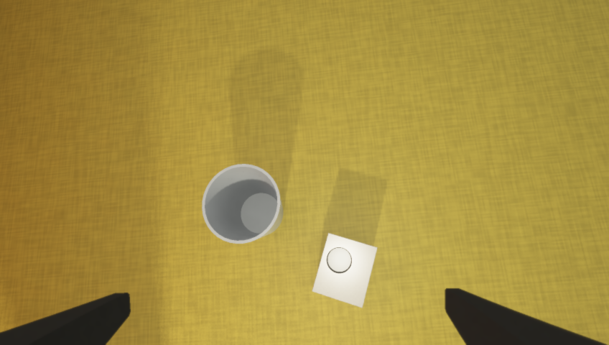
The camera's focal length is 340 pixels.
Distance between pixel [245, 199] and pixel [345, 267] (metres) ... 0.151
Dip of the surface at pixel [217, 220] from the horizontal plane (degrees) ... 82
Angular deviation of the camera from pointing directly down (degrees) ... 15
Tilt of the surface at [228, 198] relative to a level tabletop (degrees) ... 82
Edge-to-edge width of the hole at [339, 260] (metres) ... 0.027
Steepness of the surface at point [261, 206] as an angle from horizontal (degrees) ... 0
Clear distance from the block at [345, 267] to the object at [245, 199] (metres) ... 0.056
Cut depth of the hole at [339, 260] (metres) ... 0.036
